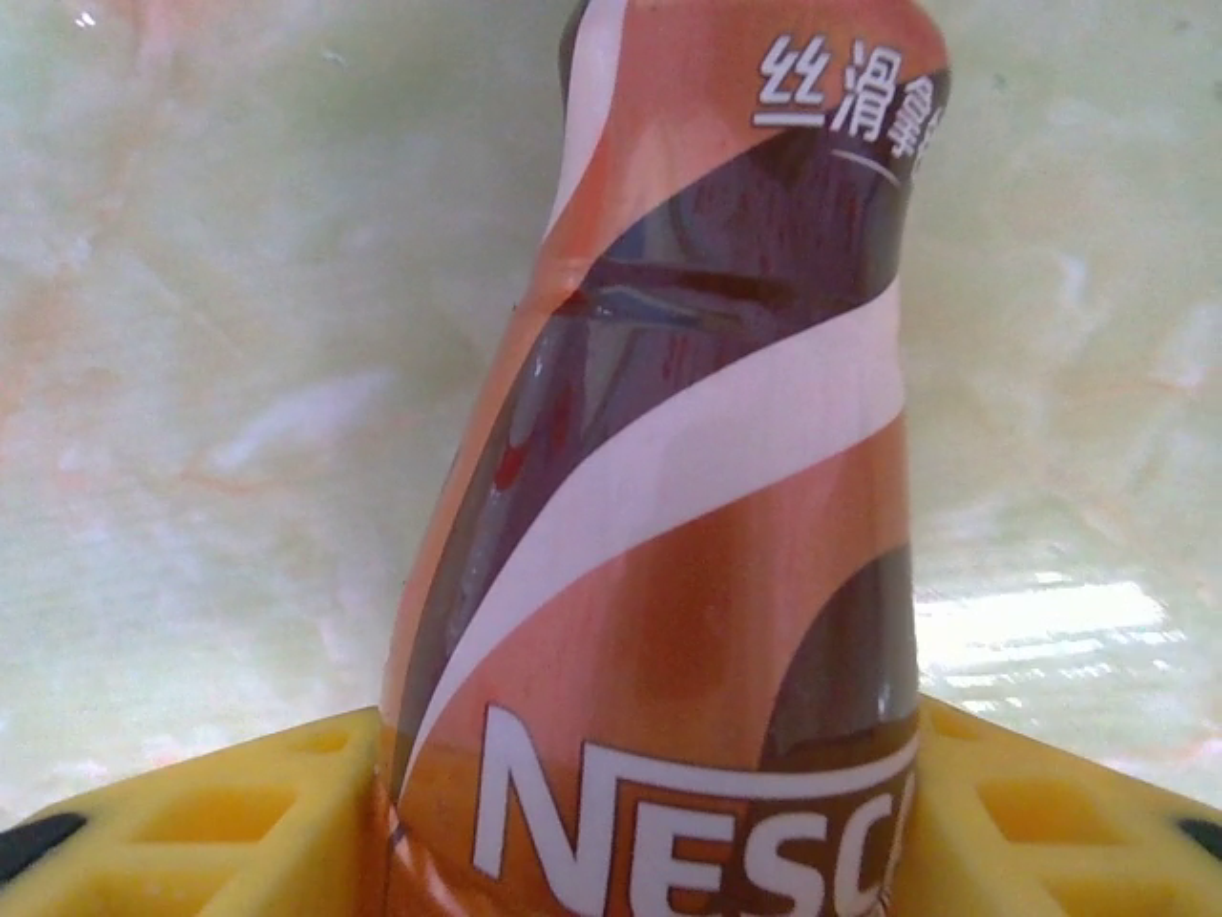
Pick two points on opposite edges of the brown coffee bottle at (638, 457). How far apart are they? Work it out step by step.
True span ≈ 3.9 cm
Endpoints: (461, 450), (905, 470)
Span in pixels = √((905 - 461)² + (470 - 450)²) = 444 px
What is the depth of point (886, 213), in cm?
6.5
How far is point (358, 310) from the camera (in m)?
0.11
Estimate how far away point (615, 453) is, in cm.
6.0
